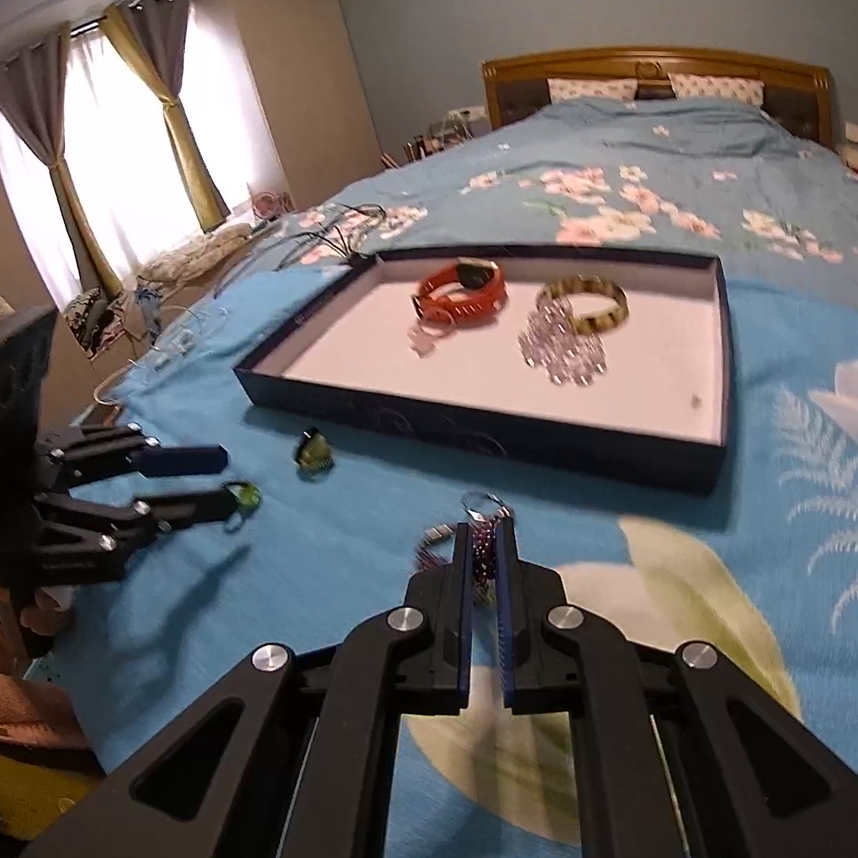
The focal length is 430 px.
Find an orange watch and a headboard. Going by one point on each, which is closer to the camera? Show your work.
Orange watch: pixel (479, 276), depth ≈ 31.9 cm
Headboard: pixel (506, 88), depth ≈ 179.2 cm
Compare the depths: 31.9 < 179.2
Closer to the camera: orange watch
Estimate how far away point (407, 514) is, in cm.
19.2
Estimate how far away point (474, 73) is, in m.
1.86
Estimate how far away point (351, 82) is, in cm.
207.5
